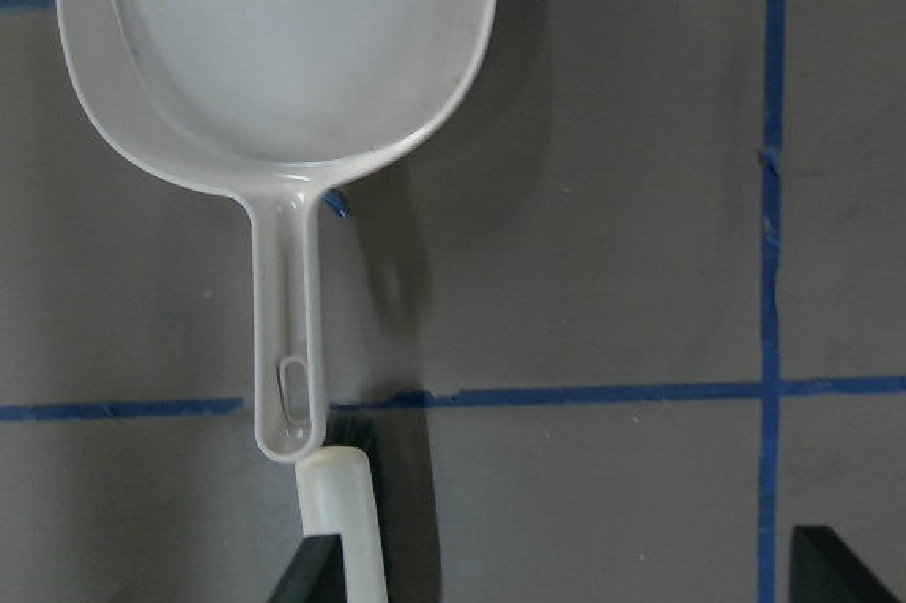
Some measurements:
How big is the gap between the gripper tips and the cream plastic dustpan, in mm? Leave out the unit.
336

